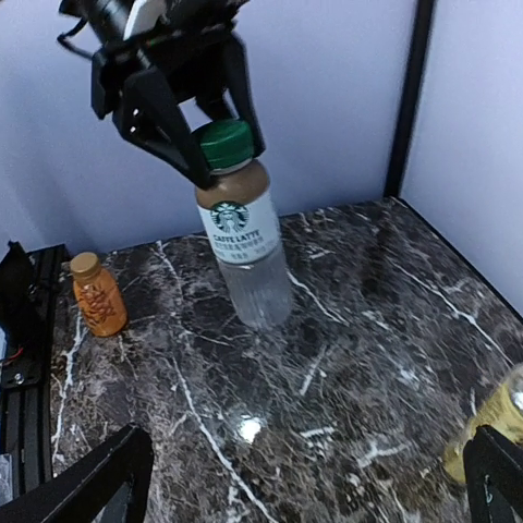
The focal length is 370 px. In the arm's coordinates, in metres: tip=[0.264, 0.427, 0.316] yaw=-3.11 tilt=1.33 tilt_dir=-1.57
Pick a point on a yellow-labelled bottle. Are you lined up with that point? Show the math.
Yellow-labelled bottle: at (521, 409)
Where the gripper would land, going straight down: below the image
Offset right in the image ≈ 0.182 m
Offset up in the image ≈ 0.078 m
Image right, in the arm's axes = (cos(yaw), sin(yaw)) = (cos(-3.11), sin(-3.11)) = (-1.000, -0.032)
Image up, in the arm's axes = (-sin(yaw), cos(yaw)) = (0.032, -1.000)
Move = offset right × image right + offset up × image up = 0.182 × (-1.000, -0.032) + 0.078 × (0.032, -1.000) = (-0.180, -0.084) m
New position = tip + move = (0.264, 0.427) + (-0.180, -0.084) = (0.084, 0.343) m
Length of the move = √((-0.180)² + (-0.084)²) = 0.199 m
Lined up (within 0.02 m)? 0.199 ≥ 0.02, so no
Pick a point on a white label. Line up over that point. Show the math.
White label: at (242, 231)
Where the gripper would land, going straight down: below the image
Offset right in the image ≈ -0.041 m
Offset up in the image ≈ 0.161 m
Image right, in the arm's axes = (cos(yaw), sin(yaw)) = (cos(-3.11), sin(-3.11)) = (-1.000, -0.032)
Image up, in the arm's axes = (-sin(yaw), cos(yaw)) = (0.032, -1.000)
Move = offset right × image right + offset up × image up = -0.041 × (-1.000, -0.032) + 0.161 × (0.032, -1.000) = (0.046, -0.160) m
New position = tip + move = (0.264, 0.427) + (0.046, -0.160) = (0.310, 0.267) m
Length of the move = √(0.046² + (-0.160)²) = 0.166 m
Lined up before the move (within 0.02 m)? 0.166 ≥ 0.02, so no
